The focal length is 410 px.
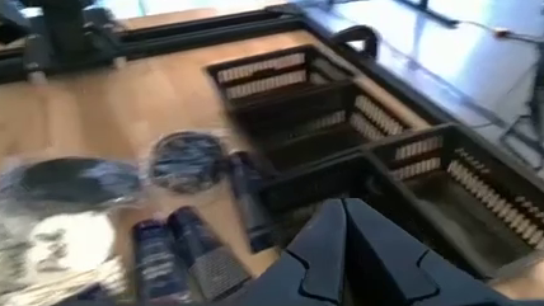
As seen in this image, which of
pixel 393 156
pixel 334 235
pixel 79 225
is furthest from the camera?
pixel 393 156

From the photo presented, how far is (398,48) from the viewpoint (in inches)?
104.01

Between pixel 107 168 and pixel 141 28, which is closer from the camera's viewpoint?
pixel 107 168

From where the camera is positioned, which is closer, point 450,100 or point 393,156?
point 393,156

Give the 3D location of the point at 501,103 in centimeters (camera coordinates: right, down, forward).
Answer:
(122.4, -26.4, 208.6)

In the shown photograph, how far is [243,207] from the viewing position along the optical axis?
0.37 meters

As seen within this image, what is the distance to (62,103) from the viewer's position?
547 millimetres

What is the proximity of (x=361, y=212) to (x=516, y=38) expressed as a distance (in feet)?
10.69

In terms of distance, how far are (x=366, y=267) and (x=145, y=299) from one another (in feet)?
0.84

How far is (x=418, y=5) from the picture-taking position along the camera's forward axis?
3.23 m

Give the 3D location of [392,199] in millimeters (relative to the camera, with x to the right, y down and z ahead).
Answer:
(99, 39, 332)

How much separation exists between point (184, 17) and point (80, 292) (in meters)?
0.56

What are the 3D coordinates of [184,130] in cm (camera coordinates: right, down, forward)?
(-9.9, -2.7, 48.9)

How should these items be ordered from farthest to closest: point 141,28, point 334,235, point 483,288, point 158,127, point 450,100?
point 450,100 → point 141,28 → point 158,127 → point 334,235 → point 483,288

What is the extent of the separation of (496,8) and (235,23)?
10.665 feet

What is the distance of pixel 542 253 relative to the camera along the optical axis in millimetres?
270

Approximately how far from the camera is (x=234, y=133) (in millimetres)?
483

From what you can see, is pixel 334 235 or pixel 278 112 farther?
pixel 278 112

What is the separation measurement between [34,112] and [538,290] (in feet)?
1.86

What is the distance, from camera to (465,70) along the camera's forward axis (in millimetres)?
2380

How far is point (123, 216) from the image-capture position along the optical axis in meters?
0.39

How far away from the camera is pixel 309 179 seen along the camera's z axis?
348mm

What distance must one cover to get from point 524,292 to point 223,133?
1.099ft
